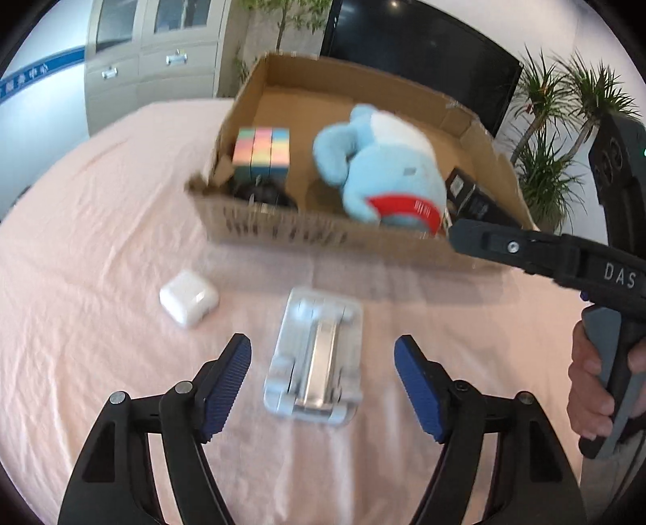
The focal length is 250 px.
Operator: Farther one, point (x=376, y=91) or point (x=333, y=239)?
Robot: I'd go with point (x=376, y=91).
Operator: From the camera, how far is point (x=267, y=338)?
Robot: The depth is 181 millimetres.
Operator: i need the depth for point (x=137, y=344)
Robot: Maybe 147 millimetres.
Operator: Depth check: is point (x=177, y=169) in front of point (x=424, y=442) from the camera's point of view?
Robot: No
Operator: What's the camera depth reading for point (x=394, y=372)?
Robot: I'd estimate 183 millimetres.
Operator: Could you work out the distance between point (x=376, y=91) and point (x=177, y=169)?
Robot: About 364 millimetres, straight-line.
